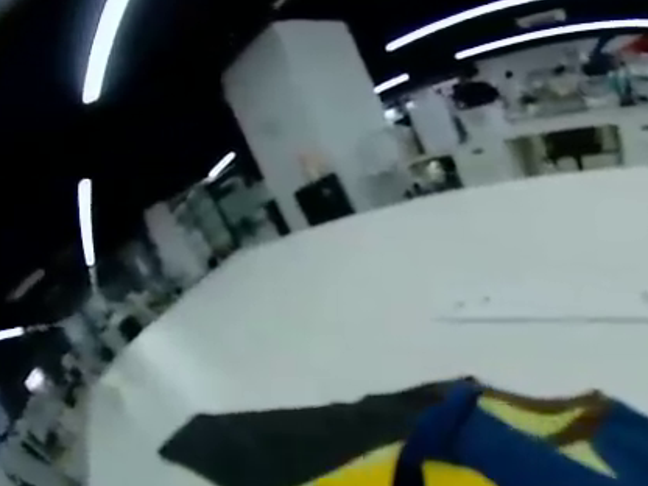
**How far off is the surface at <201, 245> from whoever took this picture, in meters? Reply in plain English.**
5.098 m from the camera.

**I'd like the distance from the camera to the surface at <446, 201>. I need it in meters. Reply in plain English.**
Somewhere near 0.774 m.

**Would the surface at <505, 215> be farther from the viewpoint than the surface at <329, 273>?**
No

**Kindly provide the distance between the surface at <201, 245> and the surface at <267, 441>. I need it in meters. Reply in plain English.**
It's about 5.161 m.

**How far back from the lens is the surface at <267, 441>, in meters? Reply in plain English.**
Around 0.316 m.

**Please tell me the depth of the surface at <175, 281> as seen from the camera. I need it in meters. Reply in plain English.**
About 4.772 m.

